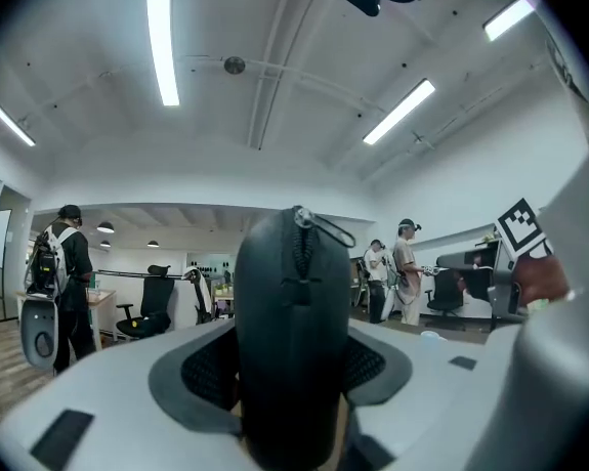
I'd like the distance from the camera to the surface at (x=361, y=312). Roughly is fine.
The scene depth at the surface at (x=361, y=312) is 3.4 m.
Identify whichever of the surface at (x=157, y=249) and the surface at (x=195, y=127) lies farther from the camera.
In terms of distance to the camera, between the surface at (x=157, y=249) and the surface at (x=195, y=127) the larger belongs to the surface at (x=157, y=249).
distance from camera to the surface at (x=345, y=175)? Roughly is fine.
Measured from the camera, the surface at (x=345, y=175) is 3.4 m away.
Would the surface at (x=183, y=294) be farther from the viewpoint than the surface at (x=322, y=166)?
No.
